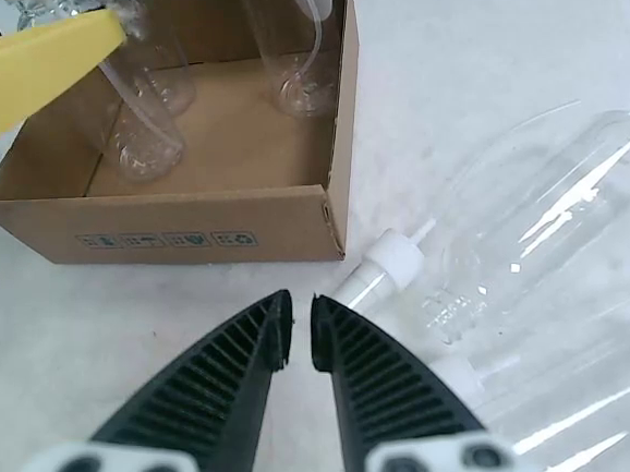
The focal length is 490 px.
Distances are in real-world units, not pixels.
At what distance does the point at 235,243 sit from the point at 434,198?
0.321ft

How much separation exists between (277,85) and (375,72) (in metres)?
0.06

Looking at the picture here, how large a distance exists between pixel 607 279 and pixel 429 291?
72 mm

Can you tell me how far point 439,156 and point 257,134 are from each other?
103 mm

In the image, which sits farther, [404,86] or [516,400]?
[404,86]

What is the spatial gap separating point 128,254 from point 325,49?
0.492 ft

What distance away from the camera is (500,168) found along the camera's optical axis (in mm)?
241

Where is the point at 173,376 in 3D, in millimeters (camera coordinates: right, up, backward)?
(-28, -28, -99)

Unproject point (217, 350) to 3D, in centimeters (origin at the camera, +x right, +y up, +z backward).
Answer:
(-2.2, -2.5, -10.9)

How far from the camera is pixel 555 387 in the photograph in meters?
0.19

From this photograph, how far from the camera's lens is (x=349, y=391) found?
0.327ft

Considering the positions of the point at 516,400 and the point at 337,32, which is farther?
the point at 337,32

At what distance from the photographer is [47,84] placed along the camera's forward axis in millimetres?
176

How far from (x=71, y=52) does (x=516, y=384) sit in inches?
8.31

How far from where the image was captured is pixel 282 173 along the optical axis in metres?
0.26

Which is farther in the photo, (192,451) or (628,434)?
(628,434)

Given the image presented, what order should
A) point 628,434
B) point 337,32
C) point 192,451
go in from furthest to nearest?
1. point 337,32
2. point 628,434
3. point 192,451

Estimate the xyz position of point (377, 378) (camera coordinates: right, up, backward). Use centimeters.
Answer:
(1.3, -3.0, -10.2)

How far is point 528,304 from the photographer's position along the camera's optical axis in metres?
0.20

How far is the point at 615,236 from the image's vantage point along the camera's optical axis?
0.21 m

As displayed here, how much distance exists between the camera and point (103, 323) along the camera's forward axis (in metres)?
0.24

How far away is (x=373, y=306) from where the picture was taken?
202mm

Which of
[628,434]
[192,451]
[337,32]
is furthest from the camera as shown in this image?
[337,32]
